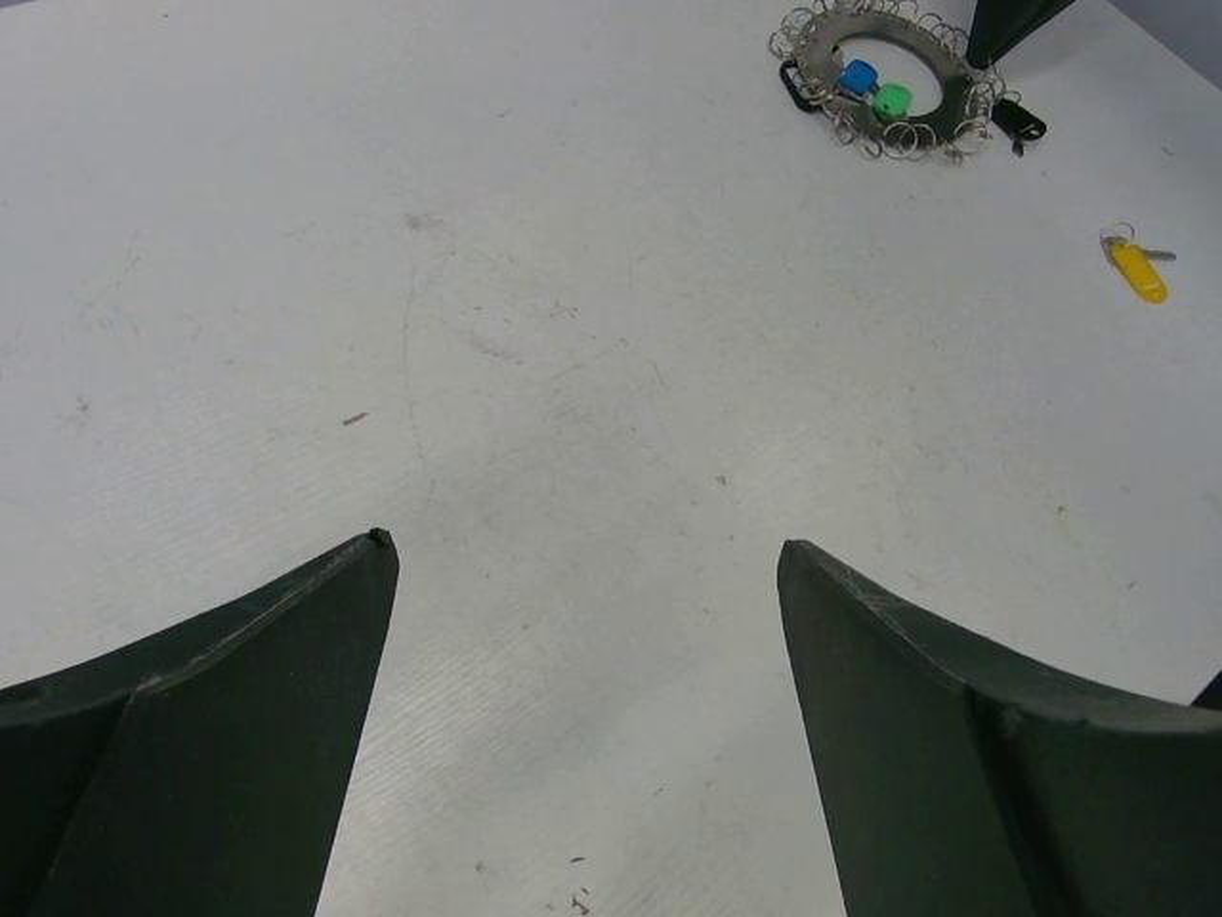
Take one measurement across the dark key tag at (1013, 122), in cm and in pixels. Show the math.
True size ≈ 3.7 cm
Edge pixels: (996, 105), (1031, 140)
Size in the image = √((1031 - 996)² + (140 - 105)²) = 49 px
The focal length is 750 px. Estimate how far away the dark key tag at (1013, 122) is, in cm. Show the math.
Depth = focal length · true size / size in the image = 750 · 3.7 / 49 = 56.6 cm
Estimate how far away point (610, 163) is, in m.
0.463
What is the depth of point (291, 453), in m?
0.354
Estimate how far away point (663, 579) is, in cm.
35.5
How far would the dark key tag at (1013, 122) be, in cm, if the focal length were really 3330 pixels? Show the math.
Depth = focal length · true size / size in the image = 3330 · 3.7 / 49 = 251.4 cm
